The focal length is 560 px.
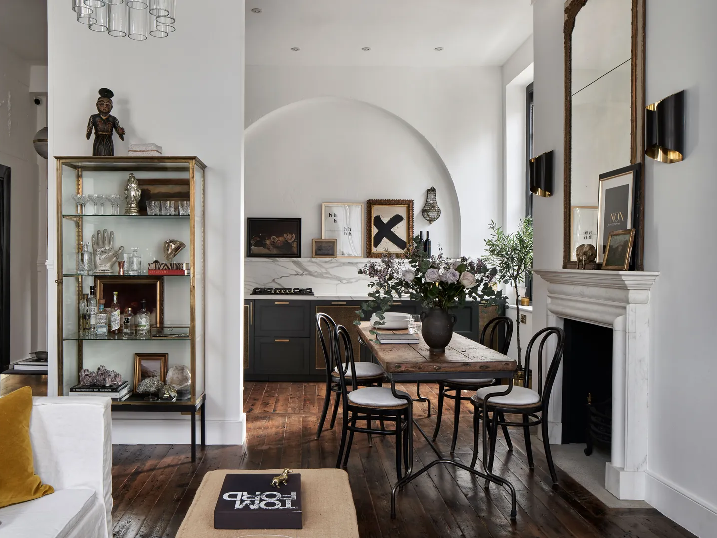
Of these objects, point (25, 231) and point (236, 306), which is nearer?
point (236, 306)

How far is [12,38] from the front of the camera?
5.47m

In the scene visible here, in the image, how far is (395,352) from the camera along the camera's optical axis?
129 inches

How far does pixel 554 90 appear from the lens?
13.7 ft

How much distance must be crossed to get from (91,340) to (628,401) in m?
3.41

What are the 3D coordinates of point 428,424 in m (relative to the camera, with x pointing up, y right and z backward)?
(-1.25, 0.56, -4.60)

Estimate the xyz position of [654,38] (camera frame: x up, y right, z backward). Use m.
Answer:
(1.22, 1.56, -3.11)

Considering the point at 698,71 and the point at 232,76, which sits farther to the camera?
the point at 232,76

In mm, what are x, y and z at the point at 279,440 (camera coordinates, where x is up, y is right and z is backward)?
(-1248, -579, -4059)

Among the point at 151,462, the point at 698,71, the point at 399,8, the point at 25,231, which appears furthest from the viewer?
the point at 25,231

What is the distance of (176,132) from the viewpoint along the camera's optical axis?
155 inches

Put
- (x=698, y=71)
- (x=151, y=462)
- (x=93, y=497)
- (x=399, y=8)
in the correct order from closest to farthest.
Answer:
1. (x=93, y=497)
2. (x=698, y=71)
3. (x=151, y=462)
4. (x=399, y=8)

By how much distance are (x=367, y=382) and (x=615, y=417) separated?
158 cm

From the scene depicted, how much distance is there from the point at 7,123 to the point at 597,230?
5.85 m

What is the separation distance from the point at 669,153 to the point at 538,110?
1682mm

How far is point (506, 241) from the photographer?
5782mm

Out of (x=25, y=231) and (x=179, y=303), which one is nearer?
(x=179, y=303)

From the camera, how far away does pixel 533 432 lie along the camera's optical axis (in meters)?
4.39

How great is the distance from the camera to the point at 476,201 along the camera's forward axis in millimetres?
6678

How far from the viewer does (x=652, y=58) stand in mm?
3133

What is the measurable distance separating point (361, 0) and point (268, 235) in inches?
110

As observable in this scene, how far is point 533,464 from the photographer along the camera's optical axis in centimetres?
365

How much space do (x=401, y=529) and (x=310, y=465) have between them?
0.98 metres
